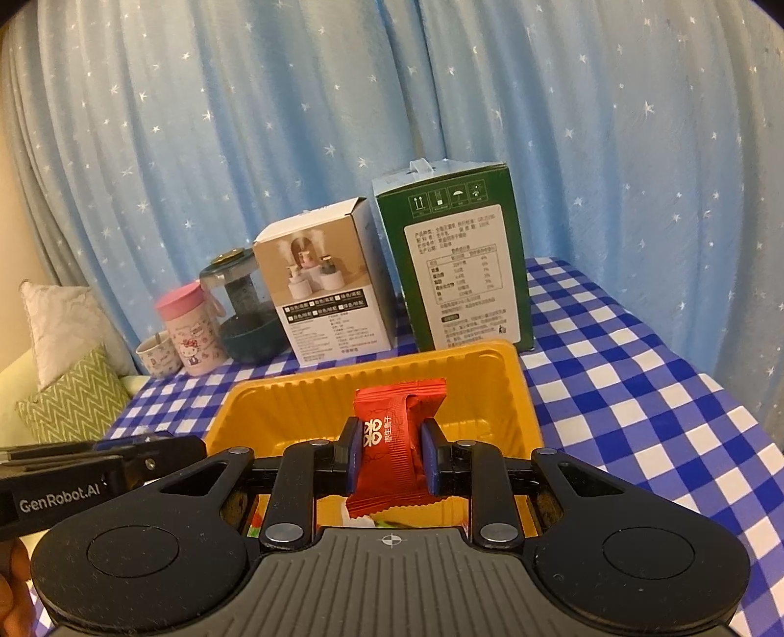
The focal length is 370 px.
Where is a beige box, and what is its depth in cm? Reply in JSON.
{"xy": [322, 266], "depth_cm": 42.6}
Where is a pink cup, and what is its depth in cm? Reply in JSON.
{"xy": [183, 308], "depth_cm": 51.7}
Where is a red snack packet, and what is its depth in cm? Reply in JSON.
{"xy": [390, 412], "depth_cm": 14.2}
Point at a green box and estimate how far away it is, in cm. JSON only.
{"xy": [450, 220], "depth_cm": 31.9}
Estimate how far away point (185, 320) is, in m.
0.523
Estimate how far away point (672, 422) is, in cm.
24.4
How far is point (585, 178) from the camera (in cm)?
54.5
